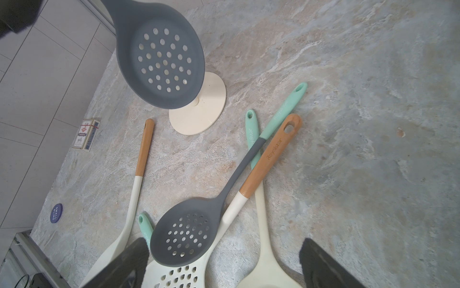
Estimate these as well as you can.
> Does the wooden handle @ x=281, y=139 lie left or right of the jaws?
Right.
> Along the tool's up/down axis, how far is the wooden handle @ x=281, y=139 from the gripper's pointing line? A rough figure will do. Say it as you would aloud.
Five millimetres up.
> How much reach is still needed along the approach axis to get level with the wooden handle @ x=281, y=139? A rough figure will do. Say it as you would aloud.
One hundred forty-one millimetres.
